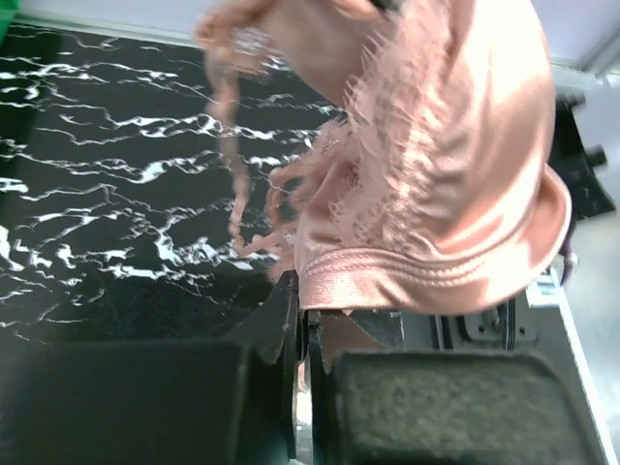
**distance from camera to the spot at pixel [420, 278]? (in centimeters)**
approx. 10 centimeters

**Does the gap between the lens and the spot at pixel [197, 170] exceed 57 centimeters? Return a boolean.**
false

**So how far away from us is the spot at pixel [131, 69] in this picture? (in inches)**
approx. 16 inches

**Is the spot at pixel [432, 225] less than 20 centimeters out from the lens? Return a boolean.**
true

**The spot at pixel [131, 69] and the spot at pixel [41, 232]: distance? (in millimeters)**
approx. 205 millimeters

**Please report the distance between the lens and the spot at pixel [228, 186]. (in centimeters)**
approx. 36 centimeters

